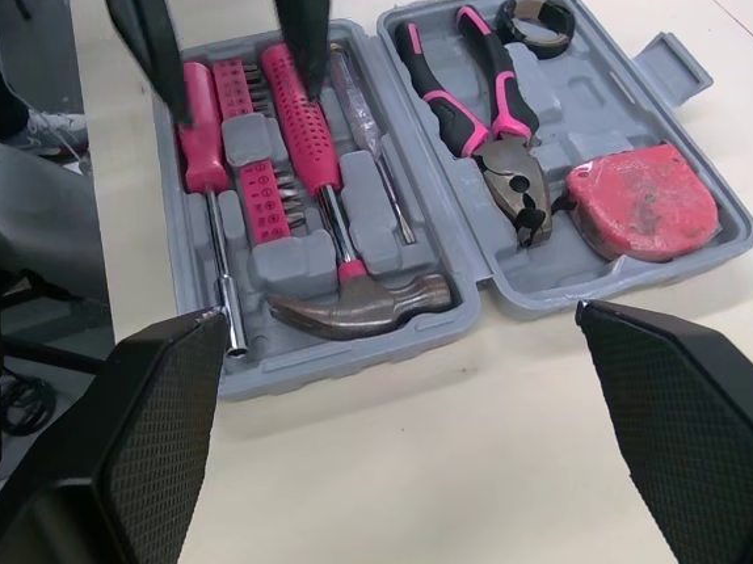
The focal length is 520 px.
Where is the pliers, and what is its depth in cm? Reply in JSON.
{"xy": [499, 146], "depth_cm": 25.1}
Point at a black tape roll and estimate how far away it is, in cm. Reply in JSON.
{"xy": [528, 8], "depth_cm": 30.5}
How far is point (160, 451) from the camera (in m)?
0.068
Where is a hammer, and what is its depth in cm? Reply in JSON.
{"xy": [367, 310], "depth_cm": 21.2}
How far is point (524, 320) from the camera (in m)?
0.224
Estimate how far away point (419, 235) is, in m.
0.232
